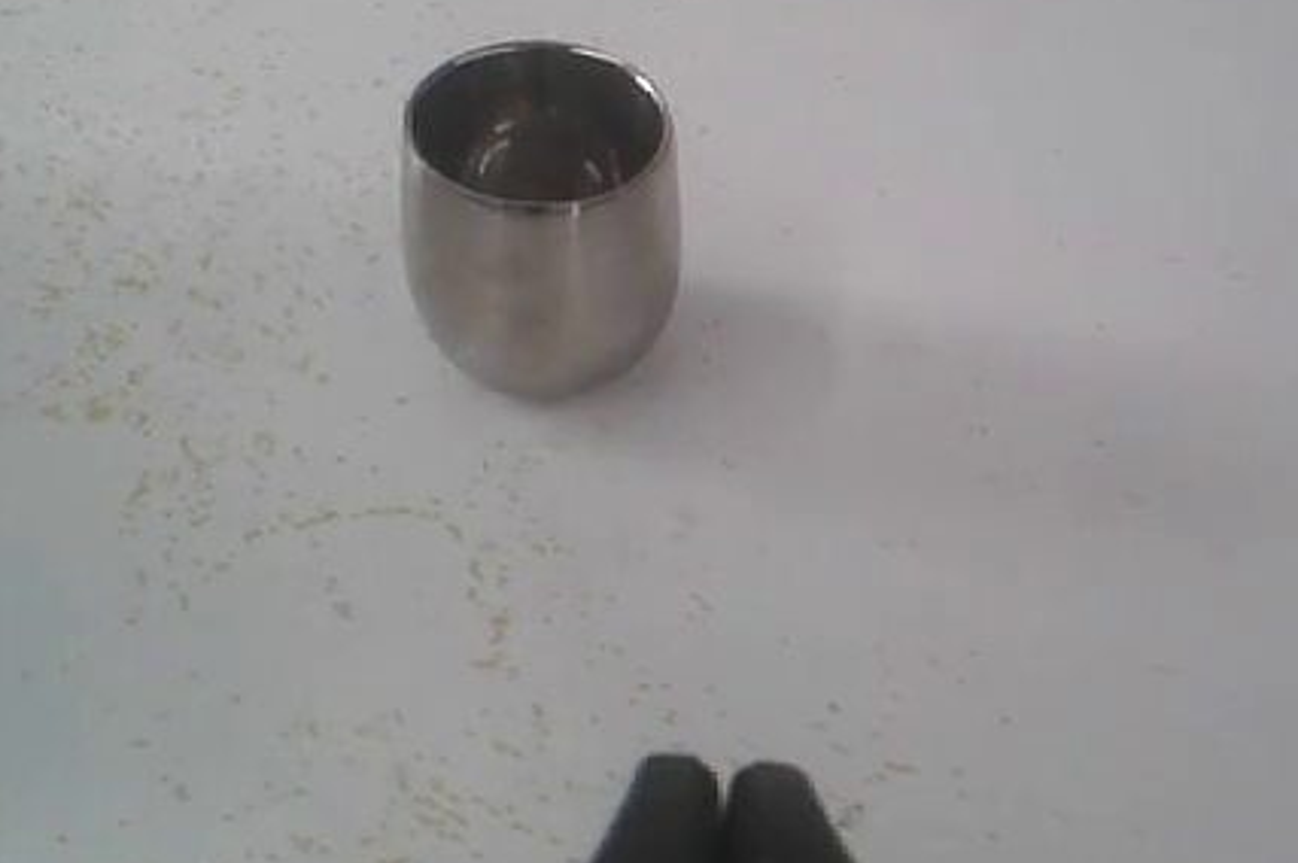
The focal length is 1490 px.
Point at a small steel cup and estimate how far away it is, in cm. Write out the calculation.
Position in the image: (539, 174)
Opposite edges: (541, 44), (541, 399)
Apparent size = 399 - 44 = 355 px
Actual size ~ 9.3 cm
Distance = focal length * actual size / apparent size = 1490 * 9.3 / 355 = 39.0 cm
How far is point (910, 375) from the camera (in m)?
0.428
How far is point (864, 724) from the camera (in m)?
0.354
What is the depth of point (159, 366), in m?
0.414
